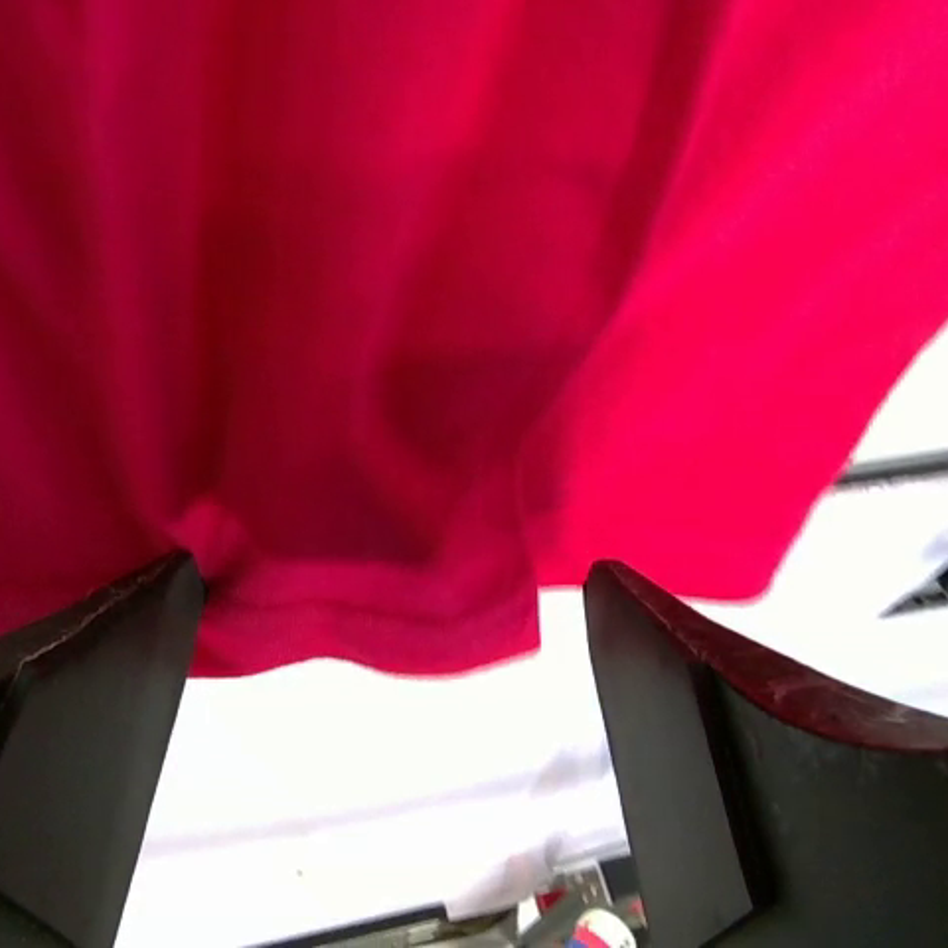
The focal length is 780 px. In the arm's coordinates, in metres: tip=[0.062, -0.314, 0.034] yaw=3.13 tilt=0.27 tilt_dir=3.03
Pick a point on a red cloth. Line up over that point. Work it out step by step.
Red cloth: pixel (411, 307)
Going straight down, the gripper lands at: (387, 568)
Error right in the picture: about 0.008 m
Error up in the picture: about 0.052 m
Picture right, in the arm's axes = (cos(yaw), sin(yaw)) = (cos(3.13), sin(3.13)) = (-1.000, 0.012)
Picture up, in the arm's axes = (-sin(yaw), cos(yaw)) = (-0.012, -1.000)
Move = error right * picture right + error up * picture up = 0.008 * (-1.000, 0.012) + 0.052 * (-0.012, -1.000) = (-0.009, -0.052) m
Target = tip + move = (0.062, -0.314) + (-0.009, -0.052) = (0.053, -0.366) m
Distance to move = sqrt((-0.009)^2 + (-0.052)^2) = 0.053 m
Lined up to begin with (within 0.02 m)? 0.053 >= 0.02, so no
